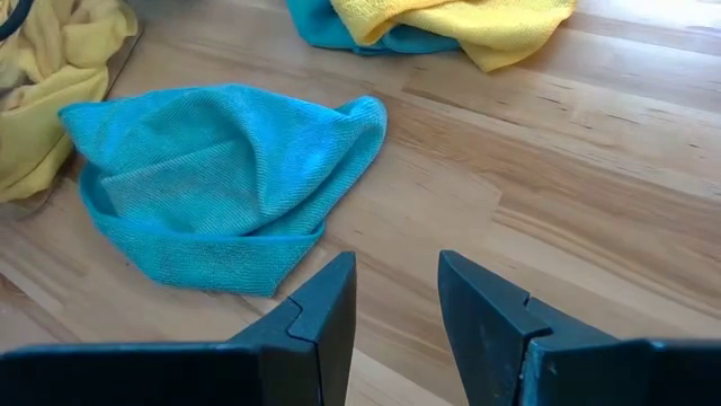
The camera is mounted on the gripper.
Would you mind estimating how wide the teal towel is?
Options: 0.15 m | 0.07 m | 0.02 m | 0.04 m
0.15 m

